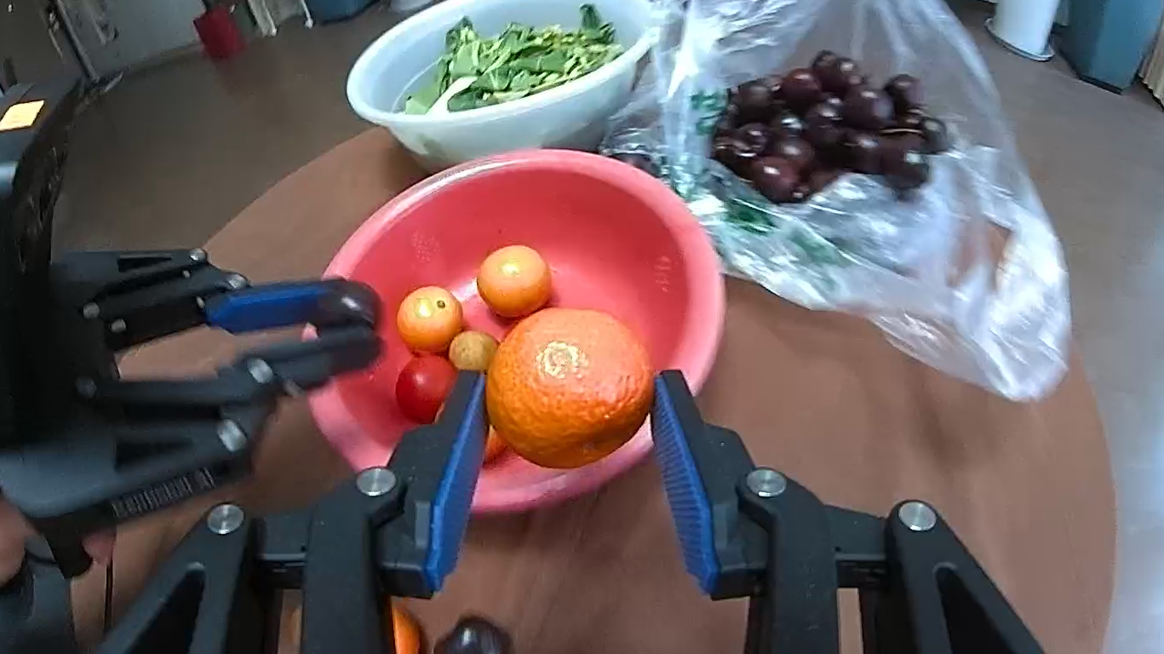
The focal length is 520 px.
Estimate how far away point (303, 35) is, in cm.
224.1
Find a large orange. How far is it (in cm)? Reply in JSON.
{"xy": [568, 381], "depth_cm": 11.3}
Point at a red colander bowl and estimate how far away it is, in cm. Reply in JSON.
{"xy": [625, 250], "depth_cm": 27.5}
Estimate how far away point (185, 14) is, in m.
2.516
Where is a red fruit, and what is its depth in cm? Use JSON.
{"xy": [427, 377], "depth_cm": 23.6}
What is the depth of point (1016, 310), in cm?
15.5
